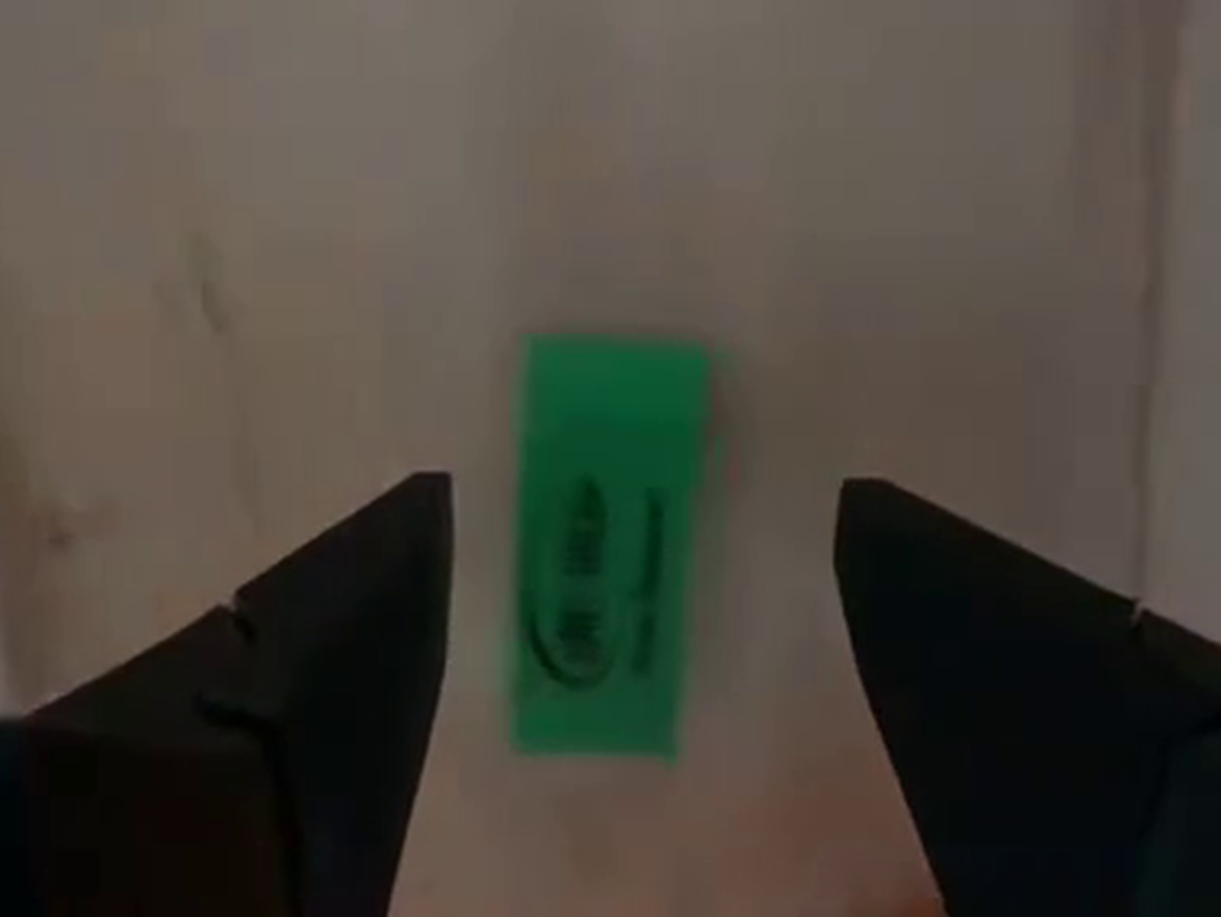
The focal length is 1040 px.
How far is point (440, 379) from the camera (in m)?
0.124
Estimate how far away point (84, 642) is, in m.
0.131
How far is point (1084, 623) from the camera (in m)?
0.072
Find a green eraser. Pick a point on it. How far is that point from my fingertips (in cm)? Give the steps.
Where the fingertips would meet: at (663, 537), depth ~ 11.0 cm
Green eraser: at (610, 585), depth ~ 12.4 cm
Forward = object depth - fingertip depth = 12.4 - 11.0 = 1.4 cm
Right of the fingertips ~ -0.5 cm
Down from the fingertips ~ 0.8 cm
Distance = sqrt(forward**2 + right**2 + down**2) = sqrt(1.4**2 + (-0.5)**2 + 0.8**2) = 1.7 cm
